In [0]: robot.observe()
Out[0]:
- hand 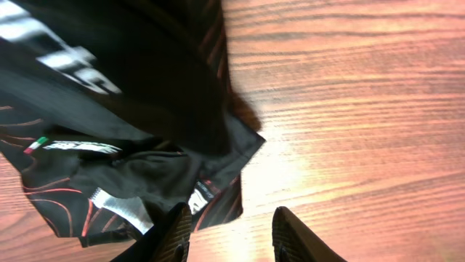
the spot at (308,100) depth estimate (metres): 0.160
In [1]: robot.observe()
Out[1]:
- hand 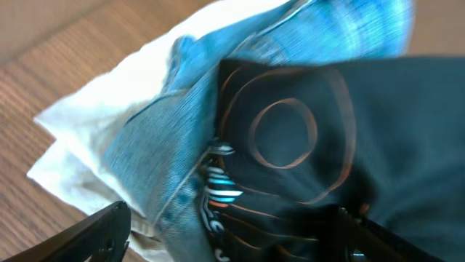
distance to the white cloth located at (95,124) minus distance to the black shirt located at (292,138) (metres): 0.065
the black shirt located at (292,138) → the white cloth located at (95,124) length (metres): 0.133
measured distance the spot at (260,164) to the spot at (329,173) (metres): 0.027
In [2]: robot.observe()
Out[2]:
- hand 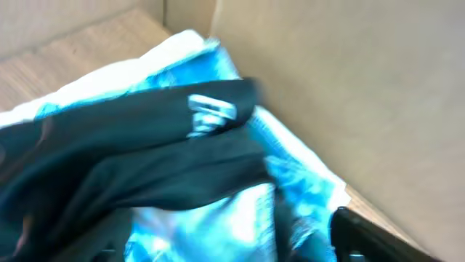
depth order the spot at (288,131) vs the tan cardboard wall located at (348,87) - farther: spot at (288,131)
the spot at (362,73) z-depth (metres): 0.196
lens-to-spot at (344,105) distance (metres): 0.225
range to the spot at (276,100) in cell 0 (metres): 0.160
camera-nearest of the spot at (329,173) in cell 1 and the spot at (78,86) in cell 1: spot at (329,173) in cell 1
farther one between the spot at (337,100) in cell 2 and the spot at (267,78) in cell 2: spot at (267,78) in cell 2
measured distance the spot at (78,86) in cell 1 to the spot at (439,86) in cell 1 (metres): 0.246
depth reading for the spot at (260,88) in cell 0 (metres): 0.155
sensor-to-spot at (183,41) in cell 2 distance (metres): 0.250
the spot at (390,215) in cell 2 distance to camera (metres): 0.272
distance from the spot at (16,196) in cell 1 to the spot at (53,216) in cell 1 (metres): 0.031
